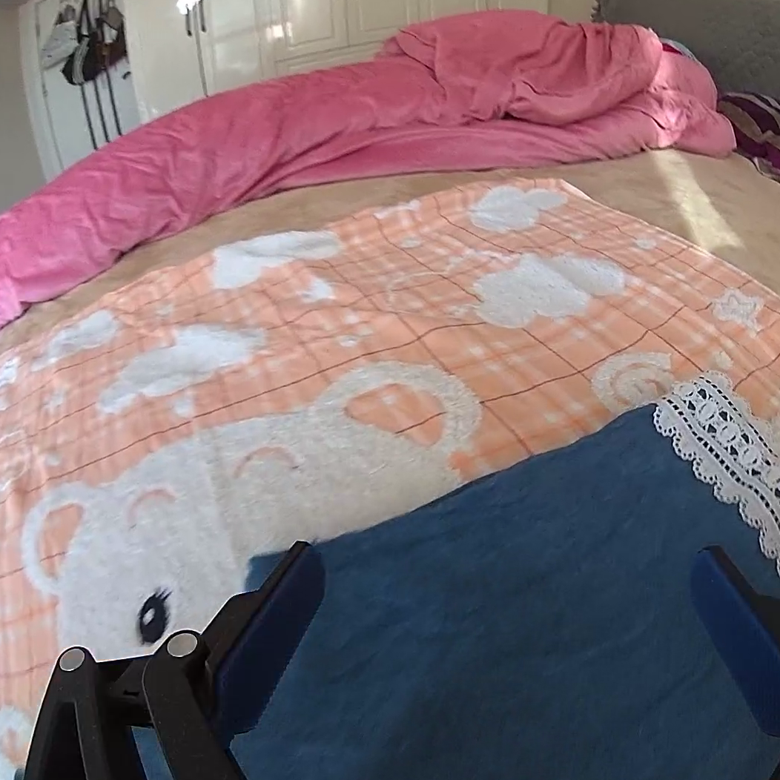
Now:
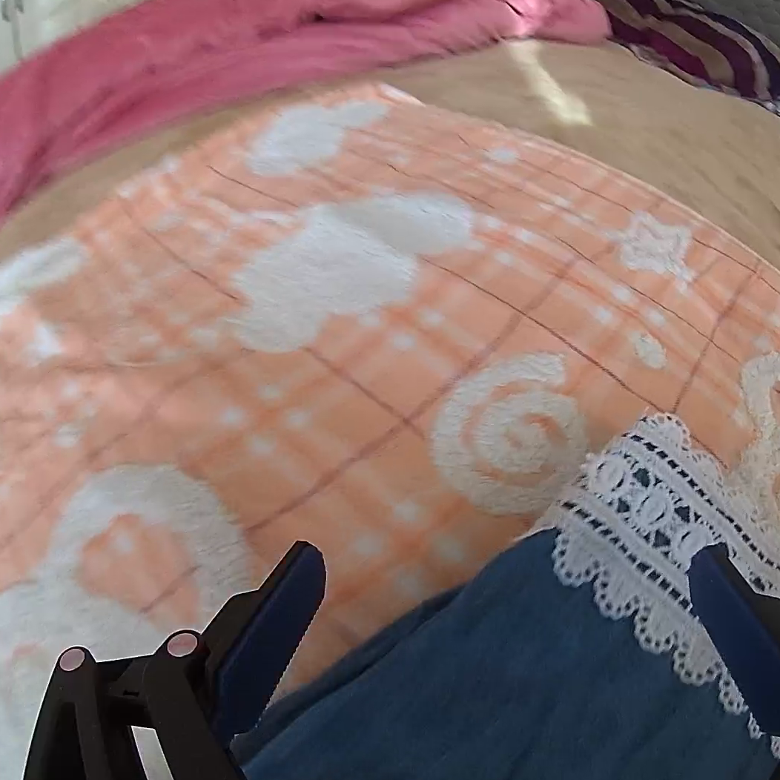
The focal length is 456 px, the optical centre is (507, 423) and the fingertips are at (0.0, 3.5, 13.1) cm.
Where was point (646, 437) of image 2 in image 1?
[706, 378]
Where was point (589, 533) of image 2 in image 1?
[672, 411]
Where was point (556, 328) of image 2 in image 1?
[669, 340]
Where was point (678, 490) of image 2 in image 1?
[721, 403]
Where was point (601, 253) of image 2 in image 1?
[702, 308]
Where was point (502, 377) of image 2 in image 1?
[634, 359]
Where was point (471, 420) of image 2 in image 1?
[615, 376]
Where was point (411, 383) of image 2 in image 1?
[583, 355]
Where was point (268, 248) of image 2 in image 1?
[494, 273]
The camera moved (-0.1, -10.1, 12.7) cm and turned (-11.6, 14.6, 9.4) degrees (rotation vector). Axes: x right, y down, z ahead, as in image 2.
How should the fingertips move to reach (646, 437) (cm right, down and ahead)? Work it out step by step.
Match in image 1: (706, 378)
Lens distortion: small
With the camera's turn undone = (706, 378) rotated by (11.6, -14.6, -9.4) degrees = (568, 266)
Parallax in y = 266 - 437 = -171 px
Pixels from centre = 266 - 423 = -157 px
Depth = (focal length * move down - pixels from centre * move ahead) / parallax = (456 * (-10.1) - (-157) * 12.7) / (-171) = (-4605.6 - (-1993.9)) / (-171) = -2611.7 / (-171) = 15.3 cm
Right of the camera = (x - centre x) * depth / focal length = (646 - 507) * 15.3 / 456 = 4.7 cm
Down from the camera = (y - centre y) * depth / focal length = (437 - 423) * 15.3 / 456 = 0.5 cm
Offset = (right, down, depth) - fingertips = (4.7, 0.5, 15.3) - (0.0, 3.5, 13.1) = (4.7, -3.0, 2.2) cm
Would the fingertips close on that exact spot? no
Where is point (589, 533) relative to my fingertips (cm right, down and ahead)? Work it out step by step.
Match in image 1: (672, 411)
Lens distortion: small
With the camera's turn undone = (672, 411) rotated by (11.6, -14.6, -9.4) degrees = (541, 303)
Parallax in y = 303 - 533 = -230 px
Pixels from centre = 303 - 423 = -120 px
Depth = (focal length * move down - pixels from centre * move ahead) / parallax = (456 * (-10.1) - (-120) * 12.7) / (-230) = (-4605.6 - (-1524)) / (-230) = -3081.6 / (-230) = 13.4 cm
Right of the camera = (x - centre x) * depth / focal length = (589 - 507) * 13.4 / 456 = 2.4 cm
Down from the camera = (y - centre y) * depth / focal length = (533 - 423) * 13.4 / 456 = 3.2 cm
Offset = (right, down, depth) - fingertips = (2.4, 3.2, 13.4) - (0.0, 3.5, 13.1) = (2.4, -0.3, 0.3) cm
Would the fingertips close on that exact spot? maybe
